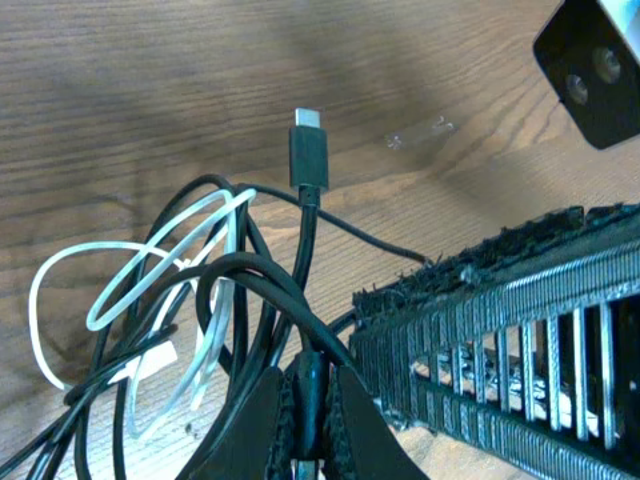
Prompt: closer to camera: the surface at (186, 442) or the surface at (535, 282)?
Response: surface at (535, 282)

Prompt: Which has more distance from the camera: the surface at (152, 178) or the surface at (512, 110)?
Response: surface at (512, 110)

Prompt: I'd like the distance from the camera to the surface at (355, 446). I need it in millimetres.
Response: 62

